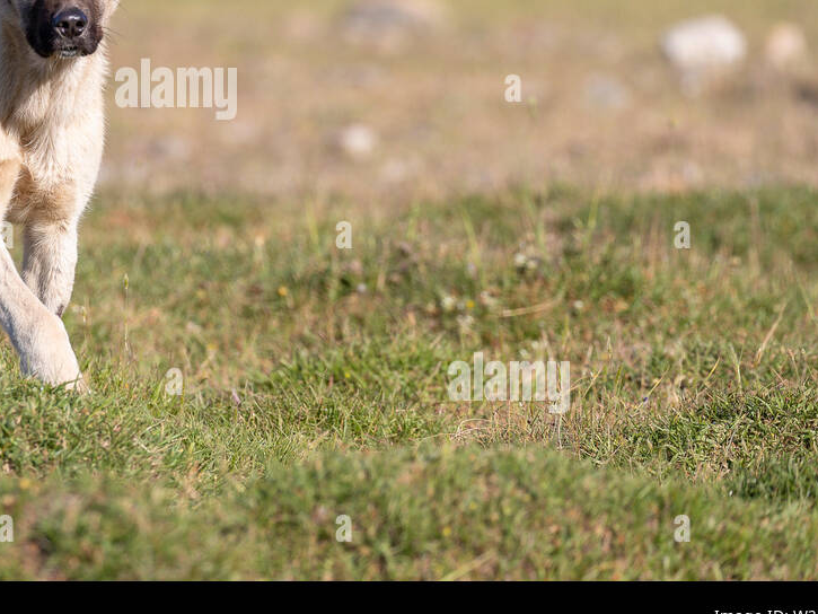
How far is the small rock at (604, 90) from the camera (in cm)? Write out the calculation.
Edges: (584, 93), (630, 93)
True size: about 36.4 cm
Size in pixels = 630 - 584 = 46 px
Focal length: about 1670 px
Distance from the camera = focal length * true size / size in pixels = 1670 * 36.4 / 46 = 1321.5 cm
